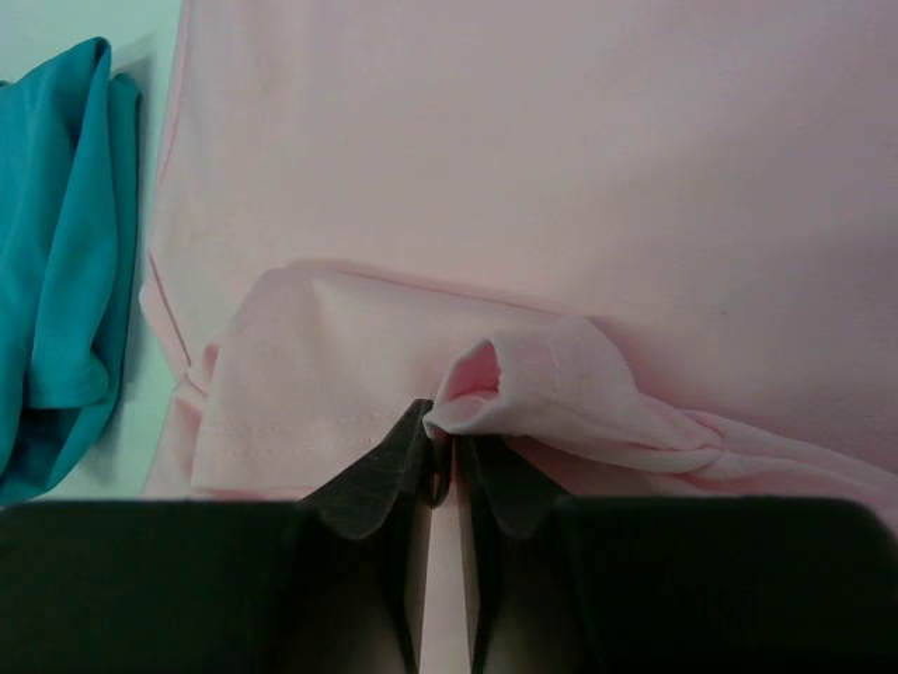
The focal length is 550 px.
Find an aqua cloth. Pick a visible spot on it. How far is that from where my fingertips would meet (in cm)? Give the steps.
Where the fingertips would meet: at (435, 404), depth ≈ 14.9 cm
Aqua cloth: at (66, 115), depth ≈ 24.3 cm
Forward = object depth − fingertip depth = 24.3 − 14.9 = 9.4 cm
Right of the fingertips ≈ -16.6 cm
Down from the fingertips ≈ -11.6 cm
Straight-line distance = √(forward² + right² + down²) = √(9.4² + (-16.6)² + (-11.6)²) = 22.3 cm
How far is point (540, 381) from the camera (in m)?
0.118
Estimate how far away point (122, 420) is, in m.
0.263
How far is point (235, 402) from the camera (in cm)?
18.2
